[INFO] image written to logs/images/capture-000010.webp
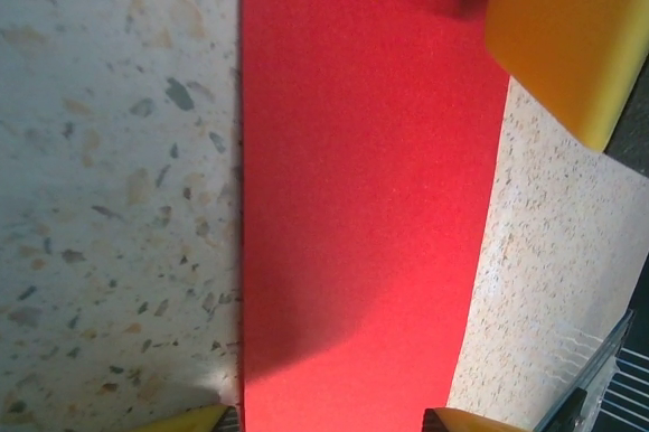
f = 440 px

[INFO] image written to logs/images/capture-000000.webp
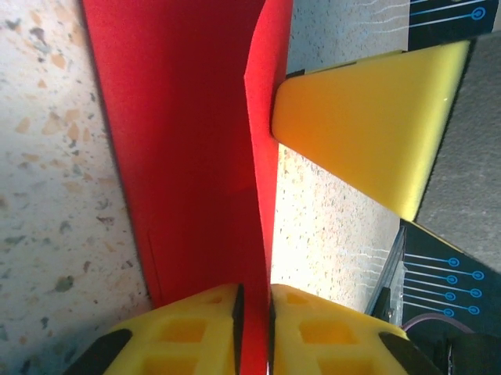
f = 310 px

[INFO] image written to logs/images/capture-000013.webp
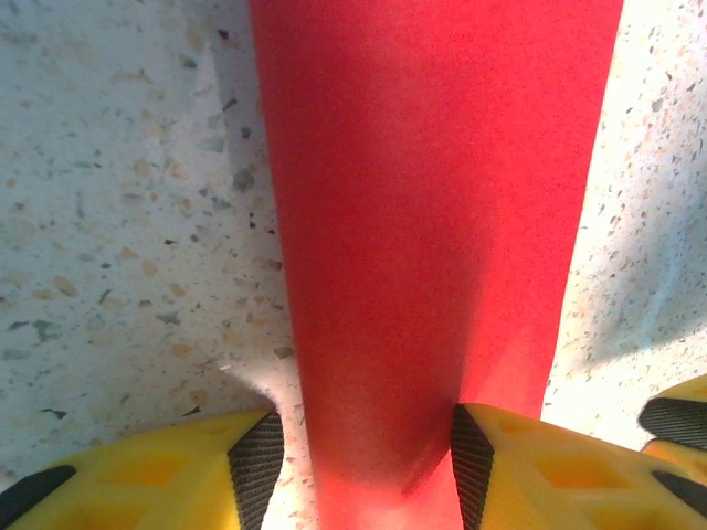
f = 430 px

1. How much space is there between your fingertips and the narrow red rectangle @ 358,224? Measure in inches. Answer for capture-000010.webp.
The gap from the gripper tips to the narrow red rectangle @ 358,224 is around 1.8 inches.
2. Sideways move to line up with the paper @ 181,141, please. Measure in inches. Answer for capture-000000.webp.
The left-right offset of the paper @ 181,141 with respect to the end effector is 0.8 inches left.
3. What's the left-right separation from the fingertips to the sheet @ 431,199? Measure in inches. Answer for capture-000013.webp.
Measured left/right from the fingertips, the sheet @ 431,199 sits 0.5 inches right.
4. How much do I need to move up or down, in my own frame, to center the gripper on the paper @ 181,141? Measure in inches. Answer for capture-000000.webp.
To line the gripper up with the paper @ 181,141 in its own frame, it must move 1.9 inches up.
